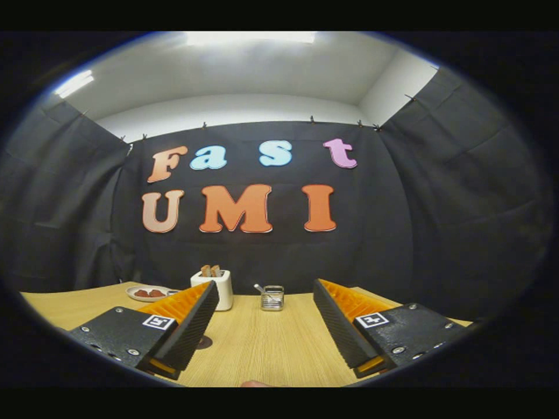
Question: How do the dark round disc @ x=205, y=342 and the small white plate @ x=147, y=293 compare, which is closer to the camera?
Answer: Going with the dark round disc.

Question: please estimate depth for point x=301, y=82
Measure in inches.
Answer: I'd estimate 57.5 inches.

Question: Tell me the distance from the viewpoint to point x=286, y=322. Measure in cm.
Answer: I'd say 52.3 centimeters.

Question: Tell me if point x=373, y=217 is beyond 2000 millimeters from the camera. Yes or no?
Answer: no

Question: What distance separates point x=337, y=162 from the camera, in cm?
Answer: Maybe 107.3 centimeters.

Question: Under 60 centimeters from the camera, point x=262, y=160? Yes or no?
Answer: no

